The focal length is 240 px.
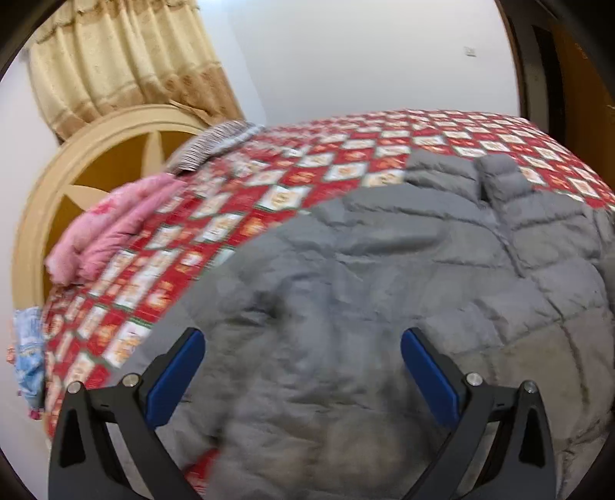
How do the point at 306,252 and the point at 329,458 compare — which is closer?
the point at 329,458

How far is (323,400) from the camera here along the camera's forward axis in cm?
12.0

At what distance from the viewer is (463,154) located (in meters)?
0.366

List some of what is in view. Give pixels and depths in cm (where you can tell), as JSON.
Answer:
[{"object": "bed", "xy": [308, 180], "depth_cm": 45.7}, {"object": "striped pillow", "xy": [211, 145], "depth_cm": 105.6}, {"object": "round wooden headboard", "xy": [77, 170]}, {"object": "pink blanket", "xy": [113, 230], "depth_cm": 52.2}, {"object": "beige curtain", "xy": [127, 66]}]

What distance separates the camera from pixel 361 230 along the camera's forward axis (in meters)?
0.228

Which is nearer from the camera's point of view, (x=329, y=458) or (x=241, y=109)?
(x=329, y=458)

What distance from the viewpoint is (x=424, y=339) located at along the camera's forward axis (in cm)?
9.4

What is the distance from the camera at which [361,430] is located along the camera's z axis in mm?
103

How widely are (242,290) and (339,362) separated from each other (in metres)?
0.105

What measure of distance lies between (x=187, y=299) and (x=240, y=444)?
167 mm

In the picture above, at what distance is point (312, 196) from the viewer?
0.399 m

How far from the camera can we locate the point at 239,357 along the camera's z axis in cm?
16.1

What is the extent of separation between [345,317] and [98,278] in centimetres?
61.3

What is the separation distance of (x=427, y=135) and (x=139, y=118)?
4.518ft

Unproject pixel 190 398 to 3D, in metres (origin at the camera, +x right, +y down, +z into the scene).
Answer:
(-0.087, 0.108, 0.151)

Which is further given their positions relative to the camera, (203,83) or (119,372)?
(203,83)

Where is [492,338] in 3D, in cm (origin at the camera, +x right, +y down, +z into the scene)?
(12.9, 5.1, 11.3)

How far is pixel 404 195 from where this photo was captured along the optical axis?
24.7 centimetres
